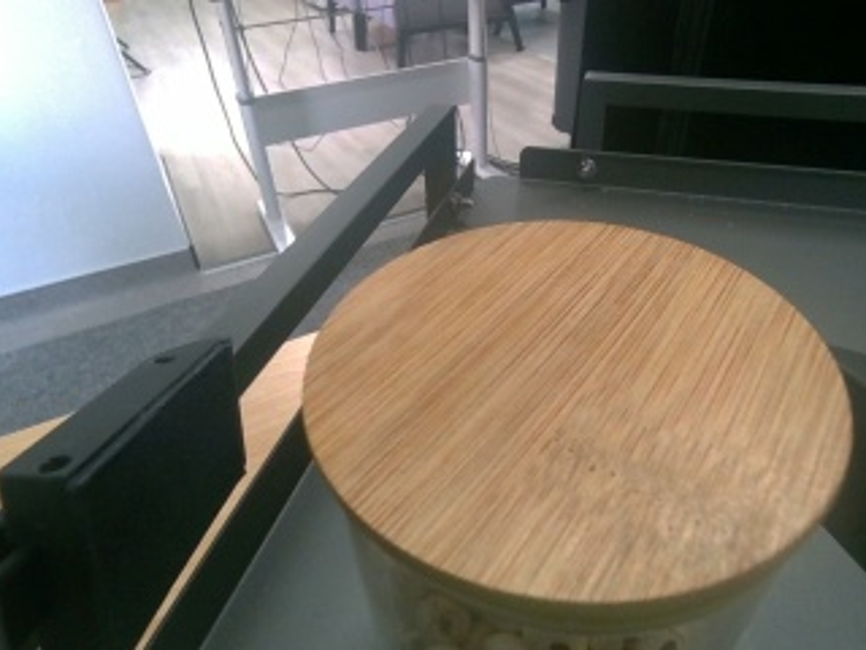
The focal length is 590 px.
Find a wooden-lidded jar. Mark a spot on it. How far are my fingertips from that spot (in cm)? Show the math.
Where the fingertips would meet: pixel (506, 364), depth ≈ 11.4 cm
Wooden-lidded jar: pixel (577, 415), depth ≈ 6.5 cm
Forward = object depth − fingertip depth = 6.5 − 11.4 = -4.9 cm
Right of the fingertips ≈ 0.4 cm
Down from the fingertips ≈ 0.3 cm
Distance = √(forward² + right² + down²) = √((-4.9)² + 0.4² + 0.3²) = 4.9 cm
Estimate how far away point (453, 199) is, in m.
0.258
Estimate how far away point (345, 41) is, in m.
2.880
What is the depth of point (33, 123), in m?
1.374
